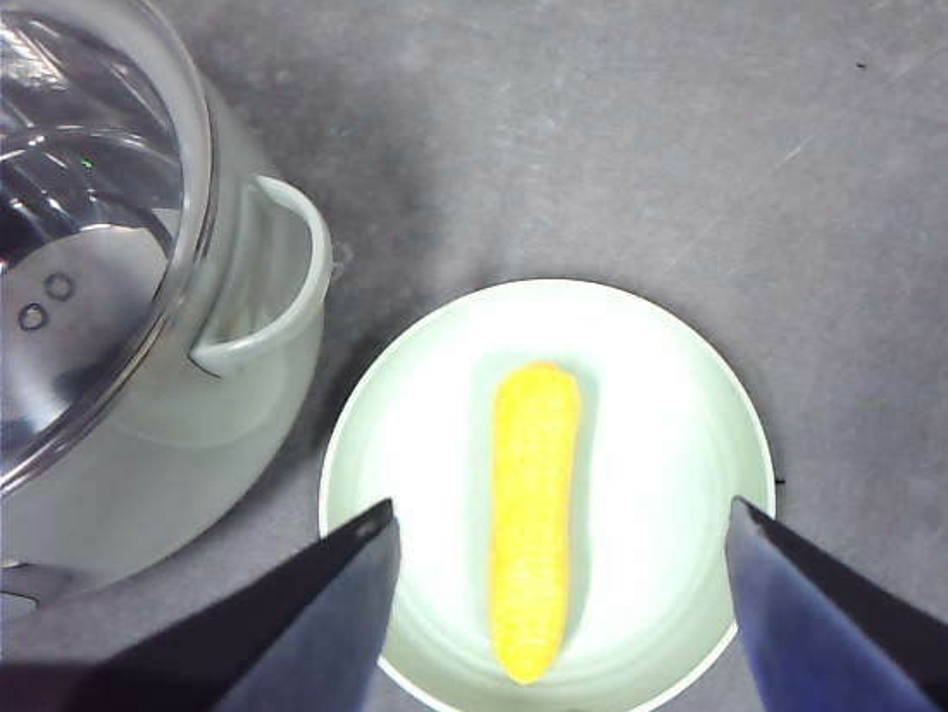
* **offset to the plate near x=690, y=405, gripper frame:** 2.4in to the right, 3.1in down, 8.7in forward
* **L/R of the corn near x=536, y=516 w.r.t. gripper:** left
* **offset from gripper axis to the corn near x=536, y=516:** 0.5in to the left, 4.0in down
